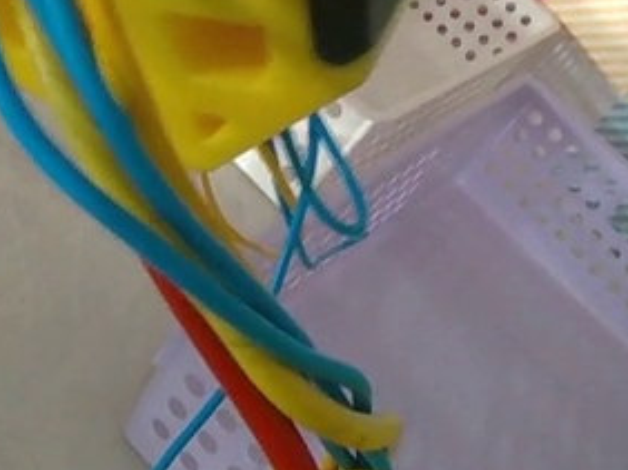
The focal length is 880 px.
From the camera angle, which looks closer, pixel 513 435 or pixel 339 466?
pixel 339 466

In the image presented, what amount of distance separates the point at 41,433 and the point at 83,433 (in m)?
0.015

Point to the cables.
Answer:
[139, 212]

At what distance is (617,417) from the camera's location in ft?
1.576

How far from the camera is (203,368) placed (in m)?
0.273

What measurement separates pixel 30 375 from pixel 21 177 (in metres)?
0.098

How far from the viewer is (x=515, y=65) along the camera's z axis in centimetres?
57.2

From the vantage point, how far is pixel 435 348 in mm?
439

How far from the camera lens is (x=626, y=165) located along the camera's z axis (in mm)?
507

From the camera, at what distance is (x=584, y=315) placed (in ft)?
1.744

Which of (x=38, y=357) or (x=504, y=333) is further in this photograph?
(x=504, y=333)

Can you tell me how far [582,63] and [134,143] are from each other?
59.6 centimetres

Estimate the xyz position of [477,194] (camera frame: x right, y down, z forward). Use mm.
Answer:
(103, -26, 550)

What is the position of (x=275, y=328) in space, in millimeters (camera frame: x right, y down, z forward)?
(-3, 8, 74)

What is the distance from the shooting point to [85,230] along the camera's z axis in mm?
373

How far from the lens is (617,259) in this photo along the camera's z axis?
0.524 meters

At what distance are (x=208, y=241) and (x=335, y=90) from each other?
0.021 meters

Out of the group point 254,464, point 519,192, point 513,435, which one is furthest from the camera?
point 519,192
